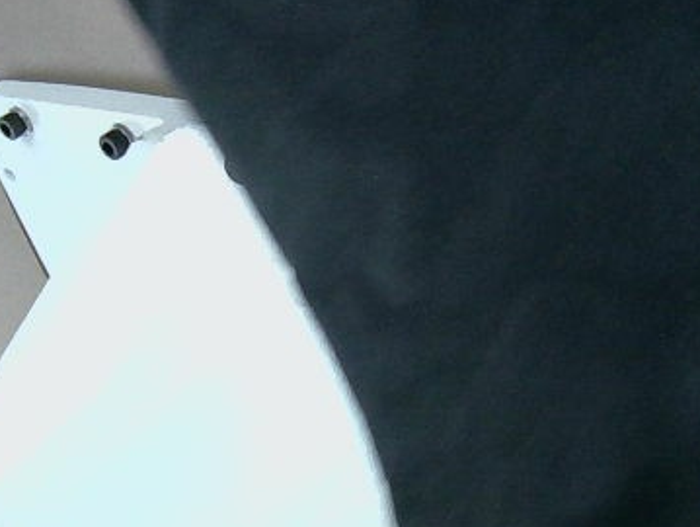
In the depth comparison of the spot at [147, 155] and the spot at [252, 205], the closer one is the spot at [252, 205].
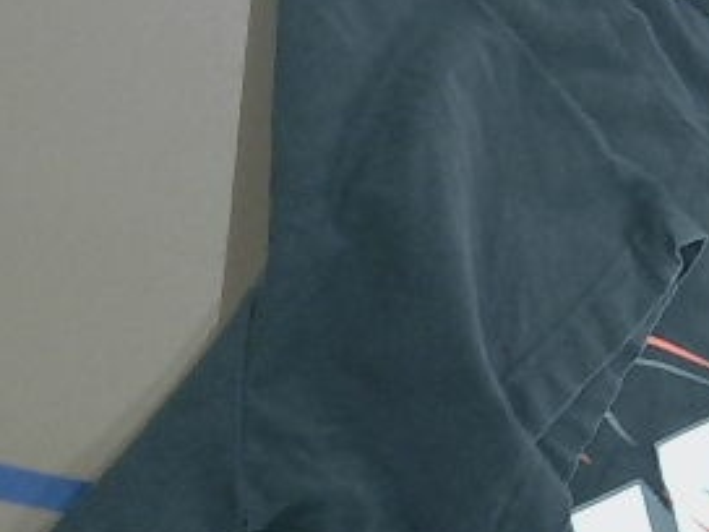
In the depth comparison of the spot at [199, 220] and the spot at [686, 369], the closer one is the spot at [199, 220].
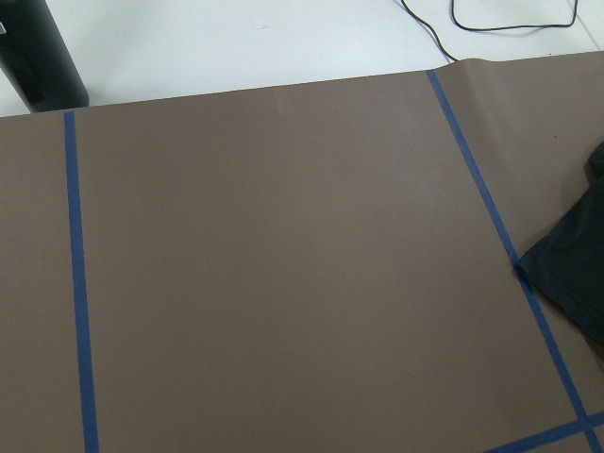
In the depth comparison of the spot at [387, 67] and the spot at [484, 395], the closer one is the spot at [484, 395].
